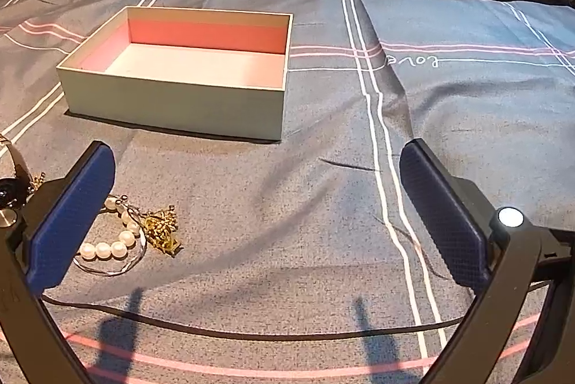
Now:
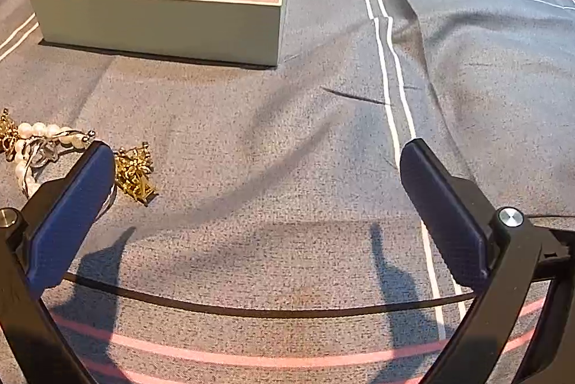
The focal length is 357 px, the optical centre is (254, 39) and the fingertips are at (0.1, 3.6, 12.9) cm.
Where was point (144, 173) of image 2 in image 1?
[171, 231]
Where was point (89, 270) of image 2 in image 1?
[132, 307]
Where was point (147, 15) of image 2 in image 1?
[167, 96]
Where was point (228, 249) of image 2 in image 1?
[245, 288]
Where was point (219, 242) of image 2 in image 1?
[238, 283]
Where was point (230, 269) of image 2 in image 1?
[247, 304]
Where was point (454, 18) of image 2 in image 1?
[439, 90]
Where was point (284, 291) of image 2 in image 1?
[290, 320]
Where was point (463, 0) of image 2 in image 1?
[448, 71]
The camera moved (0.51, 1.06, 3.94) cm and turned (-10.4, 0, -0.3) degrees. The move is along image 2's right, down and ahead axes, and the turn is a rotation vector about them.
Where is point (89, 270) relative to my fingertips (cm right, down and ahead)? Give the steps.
Same point in image 1: (132, 307)
Lens distortion: too large to triangulate
Estimated depth ~ 11.1 cm
Right of the camera ~ -6.7 cm
Down from the camera ~ 9.4 cm
From the fingertips = (right, down, depth) - fingertips = (-6.7, 9.4, 11.1) - (0.1, 3.6, 12.9) = (-6.8, 5.8, -1.8) cm
Between the fingers? no
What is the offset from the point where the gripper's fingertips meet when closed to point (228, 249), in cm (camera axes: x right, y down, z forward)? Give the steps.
Same point in image 1: (245, 288)
Lens distortion: too large to triangulate
Estimated depth ~ 12.4 cm
Right of the camera ~ -1.1 cm
Down from the camera ~ 8.3 cm
From the fingertips = (right, down, depth) - fingertips = (-1.1, 8.3, 12.4) - (0.1, 3.6, 12.9) = (-1.2, 4.7, -0.5) cm
Between the fingers? no
